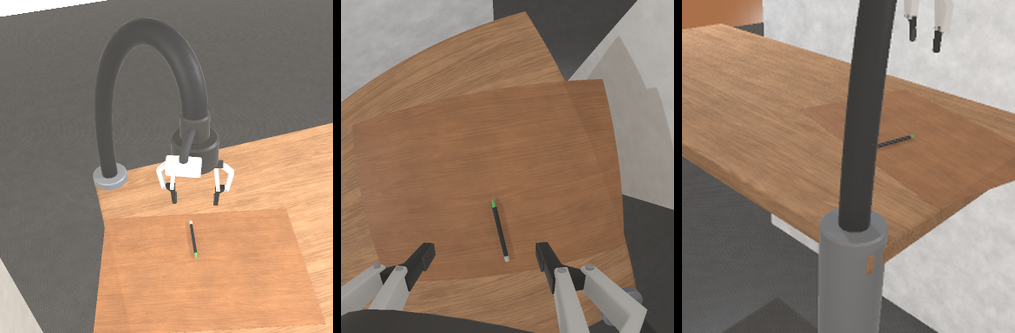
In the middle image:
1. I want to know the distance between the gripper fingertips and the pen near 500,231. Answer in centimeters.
About 17.4 cm straight-line.
